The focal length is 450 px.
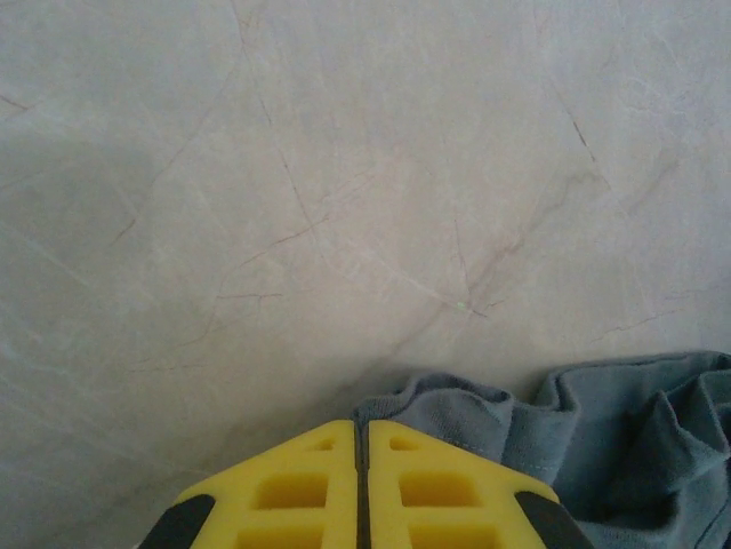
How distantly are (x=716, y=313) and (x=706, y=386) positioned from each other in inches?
2.23

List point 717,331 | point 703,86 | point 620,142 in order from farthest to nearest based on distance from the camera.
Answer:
point 717,331 → point 703,86 → point 620,142

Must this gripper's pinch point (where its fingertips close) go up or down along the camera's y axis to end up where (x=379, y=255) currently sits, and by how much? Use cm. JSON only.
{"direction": "up", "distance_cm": 4.0}

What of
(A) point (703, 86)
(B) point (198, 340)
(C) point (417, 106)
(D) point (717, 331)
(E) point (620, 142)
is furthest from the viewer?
(D) point (717, 331)

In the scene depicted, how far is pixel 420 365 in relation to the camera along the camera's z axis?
11.6 cm

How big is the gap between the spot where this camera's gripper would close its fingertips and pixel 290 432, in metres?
0.016

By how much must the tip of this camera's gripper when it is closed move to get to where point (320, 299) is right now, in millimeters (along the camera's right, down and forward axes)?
(-9, -30, 4)

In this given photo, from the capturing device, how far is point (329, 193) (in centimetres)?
9.5

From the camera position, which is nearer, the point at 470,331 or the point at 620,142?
the point at 470,331

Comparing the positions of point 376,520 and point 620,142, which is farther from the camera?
point 620,142

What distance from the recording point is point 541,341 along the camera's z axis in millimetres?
143

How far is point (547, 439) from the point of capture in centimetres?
12.8

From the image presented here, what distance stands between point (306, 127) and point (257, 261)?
29mm

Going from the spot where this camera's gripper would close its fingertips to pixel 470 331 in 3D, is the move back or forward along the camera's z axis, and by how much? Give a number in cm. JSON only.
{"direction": "forward", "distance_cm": 3.1}

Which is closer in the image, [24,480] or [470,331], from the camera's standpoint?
[24,480]

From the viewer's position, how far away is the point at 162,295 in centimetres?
8.0

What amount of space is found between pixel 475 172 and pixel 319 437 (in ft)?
0.253

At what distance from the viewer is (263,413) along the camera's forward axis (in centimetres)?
9.3

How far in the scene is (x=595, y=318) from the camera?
0.159 metres

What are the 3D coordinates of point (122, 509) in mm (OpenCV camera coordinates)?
(-43, 42, 80)

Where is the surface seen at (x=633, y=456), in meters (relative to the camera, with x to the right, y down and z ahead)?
(0.099, 0.065, 0.160)

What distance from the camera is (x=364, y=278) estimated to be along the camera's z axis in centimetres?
10.3

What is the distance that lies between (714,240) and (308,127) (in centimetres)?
21.2

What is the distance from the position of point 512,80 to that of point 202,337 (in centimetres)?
10.3

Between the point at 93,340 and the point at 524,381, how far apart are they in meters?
0.119

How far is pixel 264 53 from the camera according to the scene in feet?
0.275

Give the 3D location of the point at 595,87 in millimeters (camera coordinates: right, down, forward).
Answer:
(76, -60, 142)
